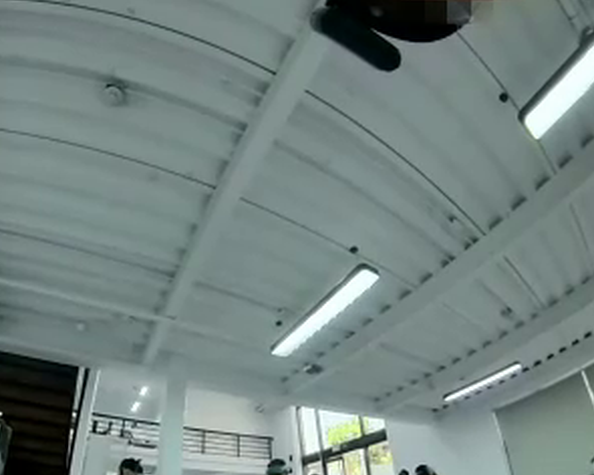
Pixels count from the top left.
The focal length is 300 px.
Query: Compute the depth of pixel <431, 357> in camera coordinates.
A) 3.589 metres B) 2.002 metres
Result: A
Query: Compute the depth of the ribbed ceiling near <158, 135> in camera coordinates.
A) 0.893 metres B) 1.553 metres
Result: B
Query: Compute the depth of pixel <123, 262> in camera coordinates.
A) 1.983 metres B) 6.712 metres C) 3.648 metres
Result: A
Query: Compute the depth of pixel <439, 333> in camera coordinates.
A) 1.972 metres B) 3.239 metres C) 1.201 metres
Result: B
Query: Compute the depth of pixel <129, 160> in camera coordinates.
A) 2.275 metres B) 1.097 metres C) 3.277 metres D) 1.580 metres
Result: D
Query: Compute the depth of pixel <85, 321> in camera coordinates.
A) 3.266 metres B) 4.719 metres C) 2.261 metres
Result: C
